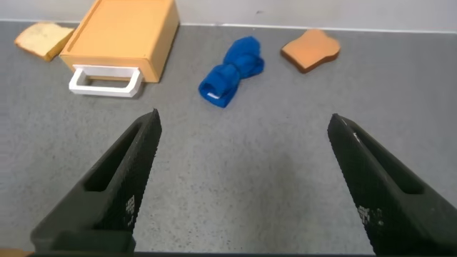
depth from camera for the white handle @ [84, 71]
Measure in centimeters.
49.8cm
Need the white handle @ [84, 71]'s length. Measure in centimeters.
15.1cm
